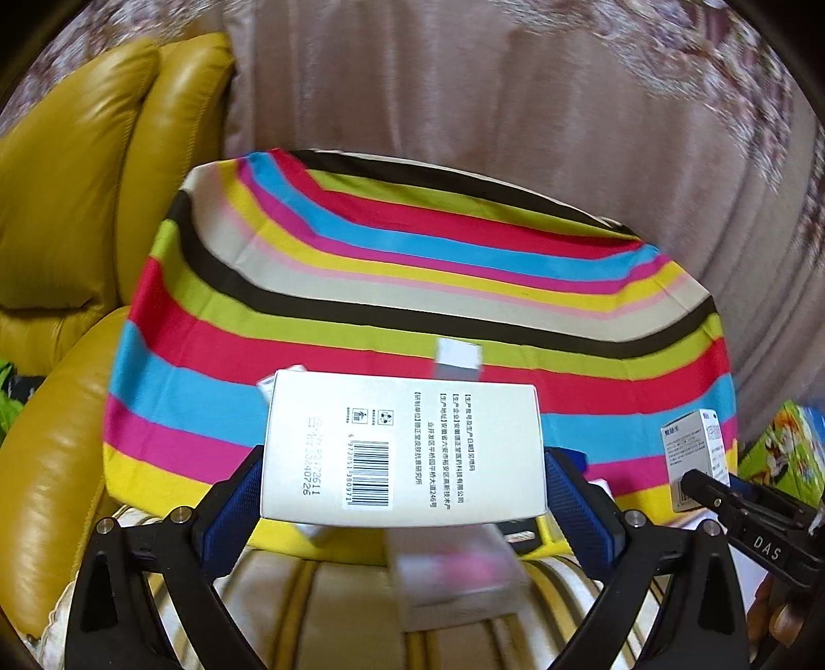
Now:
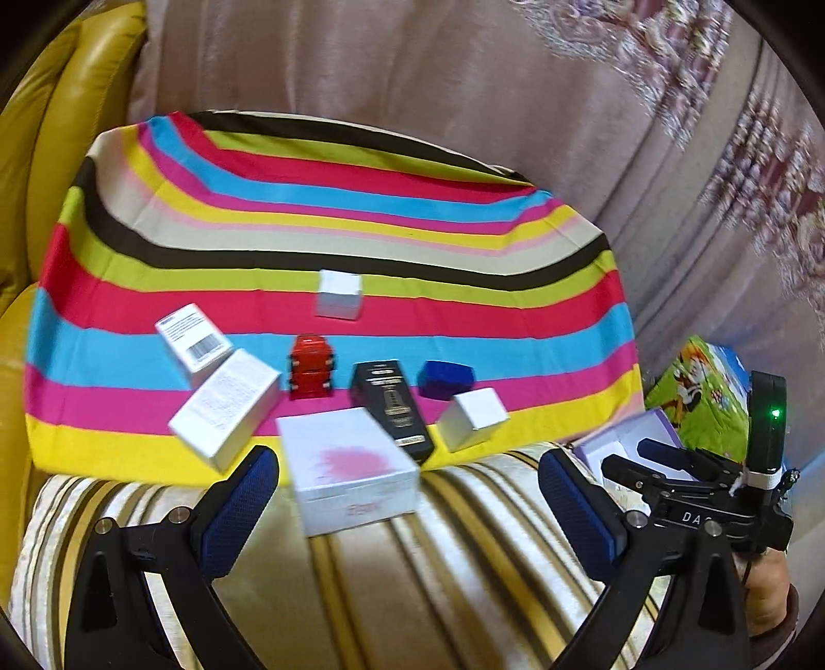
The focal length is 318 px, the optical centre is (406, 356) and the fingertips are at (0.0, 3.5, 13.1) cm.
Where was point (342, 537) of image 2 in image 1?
[439, 635]
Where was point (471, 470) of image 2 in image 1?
[572, 567]
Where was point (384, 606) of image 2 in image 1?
out of view
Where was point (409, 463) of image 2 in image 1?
[514, 561]
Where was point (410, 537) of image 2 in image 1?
[506, 639]
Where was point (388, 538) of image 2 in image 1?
[485, 638]
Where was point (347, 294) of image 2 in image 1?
[466, 367]
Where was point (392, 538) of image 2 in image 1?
[489, 638]
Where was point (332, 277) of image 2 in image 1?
[450, 346]
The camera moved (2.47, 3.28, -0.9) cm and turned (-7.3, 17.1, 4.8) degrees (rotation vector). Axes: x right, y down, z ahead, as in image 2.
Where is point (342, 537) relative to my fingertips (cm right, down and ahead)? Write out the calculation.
Match in image 1: (439, 635)
Lens distortion: too large to triangulate
Depth by eye ≈ 14.5 cm
Right of the camera ≈ -3.4 cm
Down from the camera ≈ 9.5 cm
Offset = (right, down, depth) - fingertips = (-3.4, 9.5, 14.5) - (0.0, 3.5, 13.1) = (-3.4, 6.0, 1.4) cm
Between the fingers? no
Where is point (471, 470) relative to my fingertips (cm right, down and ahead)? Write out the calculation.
Match in image 1: (572, 567)
Lens distortion: too large to triangulate
Depth by eye ≈ 22.5 cm
Right of the camera ≈ 4.8 cm
Down from the camera ≈ 8.6 cm
Offset = (right, down, depth) - fingertips = (4.8, 8.6, 22.5) - (0.0, 3.5, 13.1) = (4.8, 5.1, 9.4) cm
Between the fingers? no
